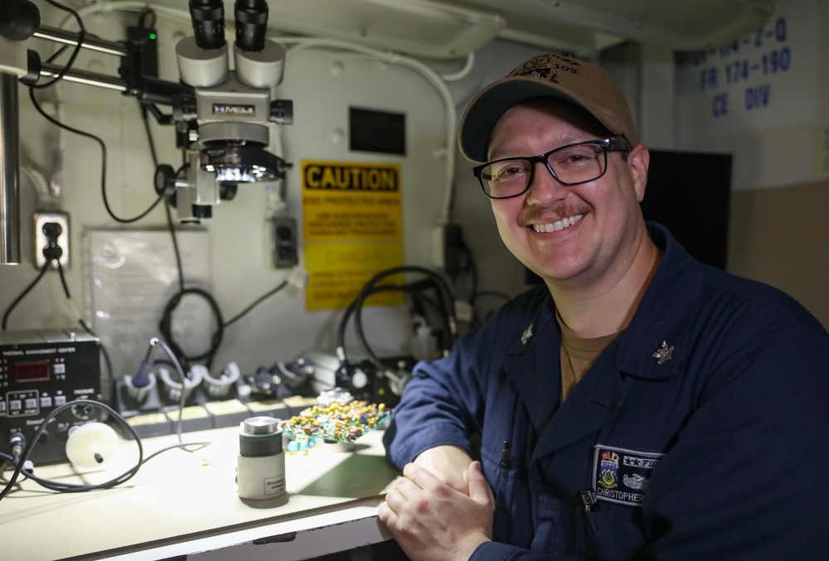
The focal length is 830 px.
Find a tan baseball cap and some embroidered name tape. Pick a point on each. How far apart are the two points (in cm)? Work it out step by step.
Tan baseball cap: at (545, 84), depth ≈ 100.6 cm
Embroidered name tape: at (622, 474), depth ≈ 92.8 cm
Gap in the image plane ≈ 46.3 cm
Depth gap = 100.6 − 92.8 = 7.8 cm
Straight-line distance = √(gap in the image plane² + depth gap²) = √(46.3² + 7.8²) = 47.0 cm
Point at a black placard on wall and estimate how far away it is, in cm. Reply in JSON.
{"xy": [376, 131], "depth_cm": 161.5}
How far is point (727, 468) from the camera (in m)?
0.825
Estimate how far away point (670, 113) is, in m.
1.771
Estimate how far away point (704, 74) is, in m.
1.741
